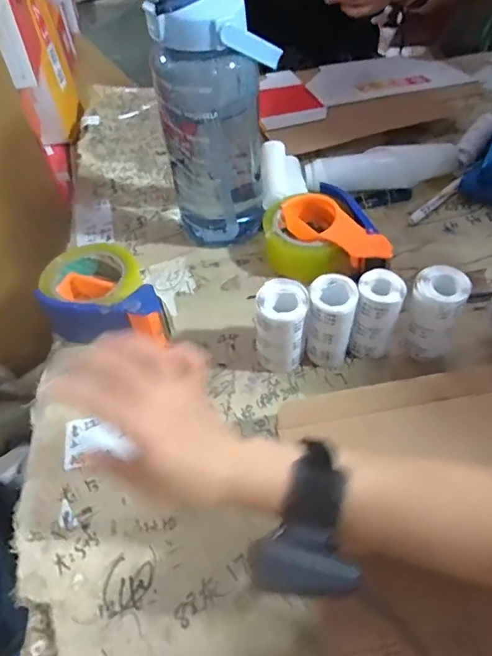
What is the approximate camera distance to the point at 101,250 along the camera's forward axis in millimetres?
564

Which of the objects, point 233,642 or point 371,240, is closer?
point 233,642

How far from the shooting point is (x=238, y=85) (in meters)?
0.472

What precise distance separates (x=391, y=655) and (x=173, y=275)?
0.441 m

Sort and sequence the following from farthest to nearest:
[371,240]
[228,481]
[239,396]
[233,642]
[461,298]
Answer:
[371,240], [239,396], [461,298], [233,642], [228,481]

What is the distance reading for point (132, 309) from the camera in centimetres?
48.7

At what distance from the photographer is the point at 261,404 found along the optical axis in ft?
1.589

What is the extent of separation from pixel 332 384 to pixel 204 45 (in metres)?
0.348

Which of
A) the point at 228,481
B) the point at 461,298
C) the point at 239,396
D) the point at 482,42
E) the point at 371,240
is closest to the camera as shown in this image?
the point at 228,481

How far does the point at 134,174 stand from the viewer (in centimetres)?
75.1

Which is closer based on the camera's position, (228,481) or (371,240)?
(228,481)

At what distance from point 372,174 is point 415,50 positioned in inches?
47.05

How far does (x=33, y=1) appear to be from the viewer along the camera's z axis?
0.791m

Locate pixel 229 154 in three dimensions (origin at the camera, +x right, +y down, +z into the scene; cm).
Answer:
(-1.9, -20.1, 55.8)

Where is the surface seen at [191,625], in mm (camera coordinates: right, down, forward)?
(-42, 232, 373)

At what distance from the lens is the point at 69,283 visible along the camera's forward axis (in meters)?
0.581

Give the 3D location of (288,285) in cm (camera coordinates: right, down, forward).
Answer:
(4.0, -4.0, 44.9)

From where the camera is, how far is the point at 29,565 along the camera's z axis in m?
0.395

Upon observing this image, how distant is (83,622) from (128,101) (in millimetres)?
880

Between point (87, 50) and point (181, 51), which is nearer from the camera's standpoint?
point (181, 51)

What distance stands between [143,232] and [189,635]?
48.0 centimetres

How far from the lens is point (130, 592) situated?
0.388m

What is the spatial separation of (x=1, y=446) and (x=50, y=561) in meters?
0.424
